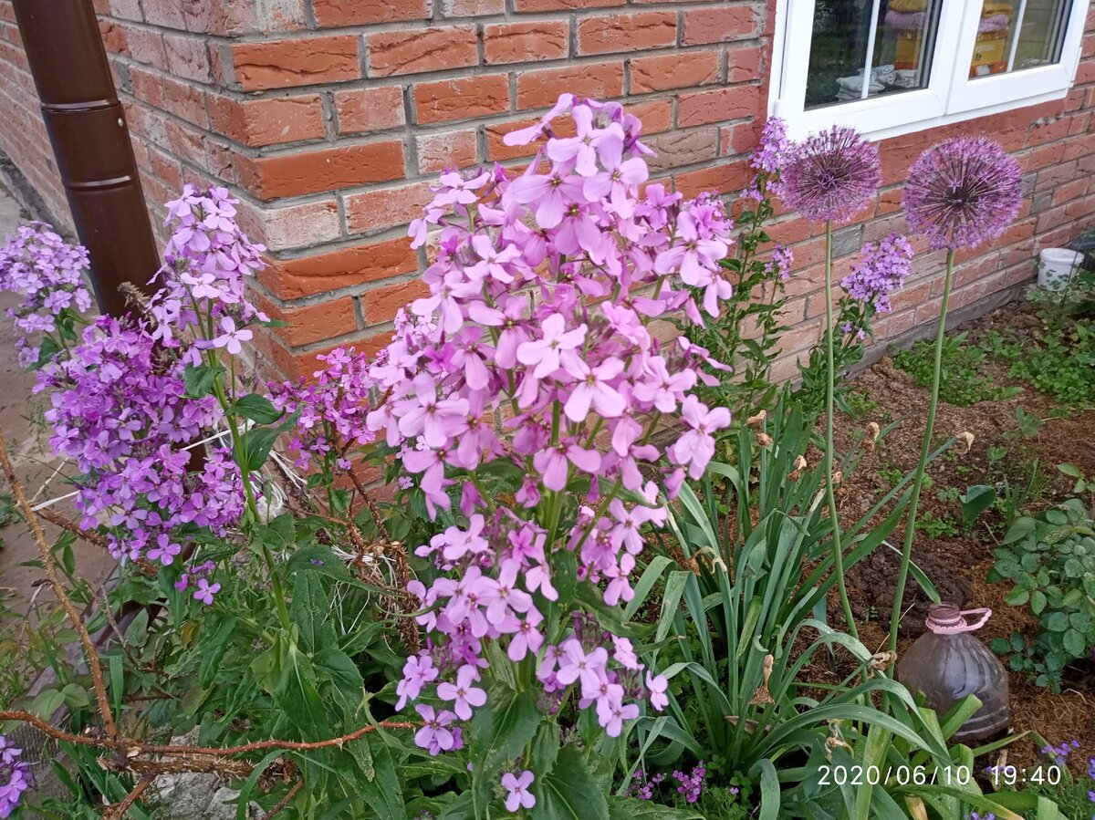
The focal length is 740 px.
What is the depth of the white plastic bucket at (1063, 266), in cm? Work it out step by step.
Endpoints: (1038, 260), (1083, 260)
Real span ≈ 23.4 cm
Span in the image = 1083 - 1038 = 45 px
Distance = focal length · real span / span in the image = 740 · 23.4 / 45 = 384.8 cm
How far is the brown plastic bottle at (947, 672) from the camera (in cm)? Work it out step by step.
Endpoints: (955, 605), (956, 740)
Real span ≈ 31.4 cm
Span in the image = √((956 - 955)² + (740 - 605)²) = 135 px
Distance = focal length · real span / span in the image = 740 · 31.4 / 135 = 172.1 cm
